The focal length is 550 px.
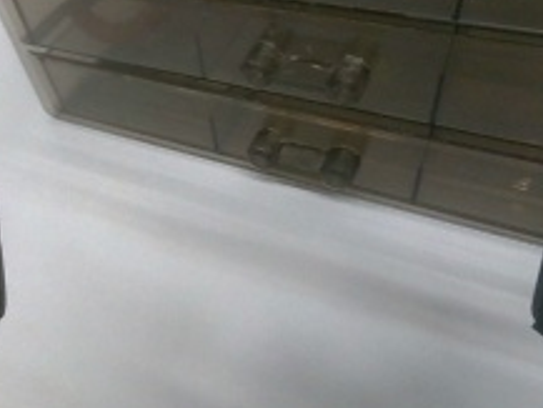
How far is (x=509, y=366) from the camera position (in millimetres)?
154

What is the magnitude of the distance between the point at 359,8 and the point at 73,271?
12.1 centimetres

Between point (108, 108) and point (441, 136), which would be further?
point (108, 108)

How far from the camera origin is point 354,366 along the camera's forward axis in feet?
0.51

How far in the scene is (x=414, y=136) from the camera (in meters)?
0.16

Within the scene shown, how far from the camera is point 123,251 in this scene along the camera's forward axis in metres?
0.18

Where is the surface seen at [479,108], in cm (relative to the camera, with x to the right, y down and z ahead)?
(5.4, -2.5, 14.8)

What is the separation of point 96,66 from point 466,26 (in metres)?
0.12

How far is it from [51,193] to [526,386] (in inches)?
6.48

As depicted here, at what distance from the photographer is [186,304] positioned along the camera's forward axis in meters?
0.17

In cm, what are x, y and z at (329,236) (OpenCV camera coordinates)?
(1.8, 1.0, 18.1)

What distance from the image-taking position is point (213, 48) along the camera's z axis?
0.16 meters

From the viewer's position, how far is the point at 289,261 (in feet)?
0.58

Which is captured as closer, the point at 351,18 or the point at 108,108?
the point at 351,18

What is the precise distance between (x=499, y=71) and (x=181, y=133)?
108 mm

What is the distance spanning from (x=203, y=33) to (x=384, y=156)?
0.07 metres

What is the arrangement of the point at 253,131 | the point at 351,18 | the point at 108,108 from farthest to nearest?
the point at 108,108 → the point at 253,131 → the point at 351,18

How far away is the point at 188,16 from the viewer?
0.16 meters

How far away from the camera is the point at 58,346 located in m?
0.16

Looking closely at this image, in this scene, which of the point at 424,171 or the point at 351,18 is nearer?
the point at 351,18

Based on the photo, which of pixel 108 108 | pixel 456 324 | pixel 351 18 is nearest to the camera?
pixel 351 18

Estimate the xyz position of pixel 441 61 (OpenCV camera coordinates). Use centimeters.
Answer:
(4.2, -3.6, 14.1)
